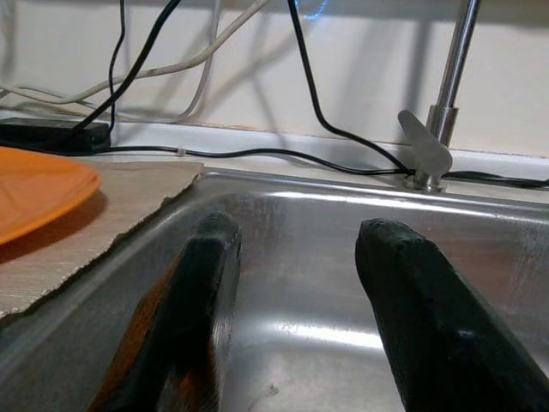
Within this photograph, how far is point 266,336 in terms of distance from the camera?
0.362 metres

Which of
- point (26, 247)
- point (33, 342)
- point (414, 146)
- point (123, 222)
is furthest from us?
point (414, 146)

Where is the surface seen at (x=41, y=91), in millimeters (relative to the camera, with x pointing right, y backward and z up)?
(-325, -466, 150)

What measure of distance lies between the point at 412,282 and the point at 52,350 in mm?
163

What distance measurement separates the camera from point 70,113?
45.6cm

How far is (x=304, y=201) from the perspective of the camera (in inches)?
13.78

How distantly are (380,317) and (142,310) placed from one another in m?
0.055

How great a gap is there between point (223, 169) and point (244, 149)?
7.3 centimetres

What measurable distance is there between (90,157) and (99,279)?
0.921 ft

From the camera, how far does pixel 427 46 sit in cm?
39.1

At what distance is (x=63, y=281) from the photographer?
6.57 inches

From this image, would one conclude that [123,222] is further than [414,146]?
No

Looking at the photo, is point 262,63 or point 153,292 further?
point 262,63

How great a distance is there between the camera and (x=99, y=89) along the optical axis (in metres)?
0.428

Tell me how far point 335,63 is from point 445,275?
392mm

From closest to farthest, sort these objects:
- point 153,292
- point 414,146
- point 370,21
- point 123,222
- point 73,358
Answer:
1. point 153,292
2. point 73,358
3. point 123,222
4. point 414,146
5. point 370,21

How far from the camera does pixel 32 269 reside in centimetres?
17.5

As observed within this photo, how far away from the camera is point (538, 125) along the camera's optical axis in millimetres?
404

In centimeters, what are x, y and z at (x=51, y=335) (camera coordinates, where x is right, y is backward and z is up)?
(-10.2, -15.2, -6.1)

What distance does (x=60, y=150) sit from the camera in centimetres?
41.6

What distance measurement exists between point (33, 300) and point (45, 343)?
20 mm

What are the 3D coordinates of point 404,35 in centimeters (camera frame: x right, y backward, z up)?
(14.9, -39.1, 19.1)
